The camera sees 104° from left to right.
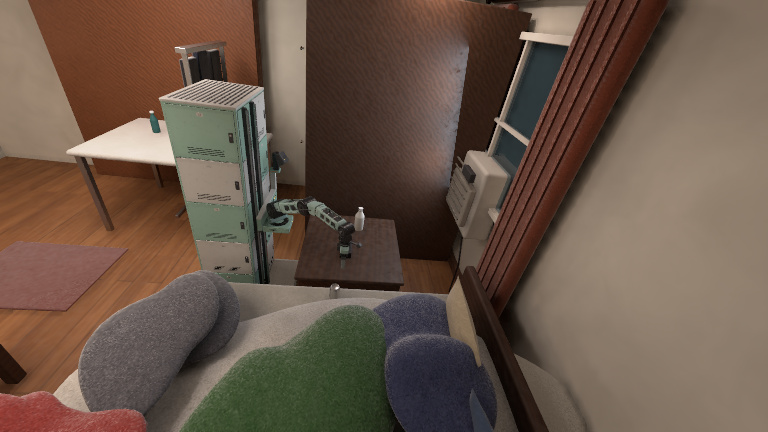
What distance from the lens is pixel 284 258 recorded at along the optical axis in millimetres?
3152

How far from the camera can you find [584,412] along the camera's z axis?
5.016ft

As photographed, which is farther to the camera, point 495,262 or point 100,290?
point 100,290

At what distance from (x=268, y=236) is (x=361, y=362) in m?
1.614

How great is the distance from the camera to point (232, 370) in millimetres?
1238

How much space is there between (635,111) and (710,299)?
2.787ft

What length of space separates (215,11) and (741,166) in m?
4.064

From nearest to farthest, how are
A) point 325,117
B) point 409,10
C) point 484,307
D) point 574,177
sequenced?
point 574,177, point 484,307, point 409,10, point 325,117

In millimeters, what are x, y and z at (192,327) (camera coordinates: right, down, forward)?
(-908, 529, 1429)

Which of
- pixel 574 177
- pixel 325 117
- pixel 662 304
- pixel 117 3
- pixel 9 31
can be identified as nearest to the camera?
pixel 662 304

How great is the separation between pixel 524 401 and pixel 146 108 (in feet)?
15.038

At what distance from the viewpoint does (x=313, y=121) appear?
2.523 metres

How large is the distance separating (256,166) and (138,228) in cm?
218.4

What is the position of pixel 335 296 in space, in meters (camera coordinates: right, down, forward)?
(-0.318, 0.527, 1.972)

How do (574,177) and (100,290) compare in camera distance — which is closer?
(574,177)

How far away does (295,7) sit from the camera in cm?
330.7

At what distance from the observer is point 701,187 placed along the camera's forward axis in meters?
1.111

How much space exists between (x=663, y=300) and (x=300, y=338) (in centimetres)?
153.2

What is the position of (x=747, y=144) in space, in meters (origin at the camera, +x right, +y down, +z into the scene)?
(1.198, -0.236, 0.993)

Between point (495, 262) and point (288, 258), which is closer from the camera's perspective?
point (495, 262)

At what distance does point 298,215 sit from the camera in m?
3.837

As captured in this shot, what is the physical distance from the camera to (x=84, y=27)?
3.086 m

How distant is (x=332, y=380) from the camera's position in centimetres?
119.8
